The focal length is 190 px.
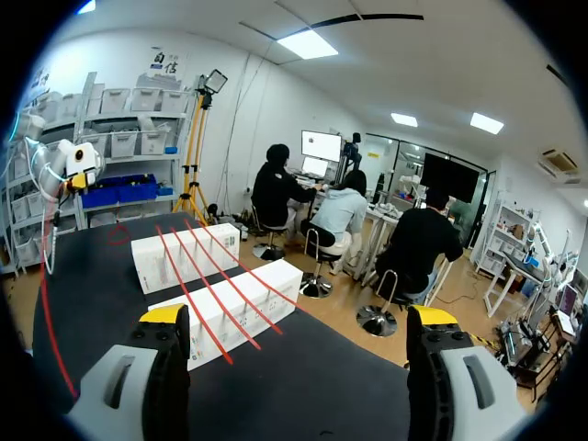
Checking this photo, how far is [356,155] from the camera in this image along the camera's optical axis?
3106 mm

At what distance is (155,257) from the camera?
1.056 feet

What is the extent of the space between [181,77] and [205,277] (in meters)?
2.480

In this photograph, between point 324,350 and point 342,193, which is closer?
point 324,350

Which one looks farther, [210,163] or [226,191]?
[226,191]

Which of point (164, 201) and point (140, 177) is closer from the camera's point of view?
point (140, 177)

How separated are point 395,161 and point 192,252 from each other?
564.1 cm

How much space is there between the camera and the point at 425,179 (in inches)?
65.05

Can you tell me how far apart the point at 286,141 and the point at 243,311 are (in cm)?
344.2

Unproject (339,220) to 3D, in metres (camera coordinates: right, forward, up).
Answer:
(0.298, 1.415, 0.027)

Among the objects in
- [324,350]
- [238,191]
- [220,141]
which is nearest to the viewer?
[324,350]

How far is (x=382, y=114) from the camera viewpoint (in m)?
3.885

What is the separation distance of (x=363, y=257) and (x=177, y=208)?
1.975 metres

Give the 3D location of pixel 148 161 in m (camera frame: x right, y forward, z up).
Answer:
(-1.747, 1.654, 0.734)

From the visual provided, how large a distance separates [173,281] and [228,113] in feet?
8.607

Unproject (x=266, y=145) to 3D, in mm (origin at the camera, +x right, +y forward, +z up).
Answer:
(-536, 3011, 1313)

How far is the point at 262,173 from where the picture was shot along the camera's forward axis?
5.687 feet

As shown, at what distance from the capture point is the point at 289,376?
9.80 inches

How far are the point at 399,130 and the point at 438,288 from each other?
4.907 meters

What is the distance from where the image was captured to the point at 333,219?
4.643 ft

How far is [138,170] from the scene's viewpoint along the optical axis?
62.69 inches

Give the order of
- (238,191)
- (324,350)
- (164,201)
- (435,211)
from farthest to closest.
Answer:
(238,191) → (164,201) → (435,211) → (324,350)

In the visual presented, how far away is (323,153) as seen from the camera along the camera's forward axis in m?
2.424
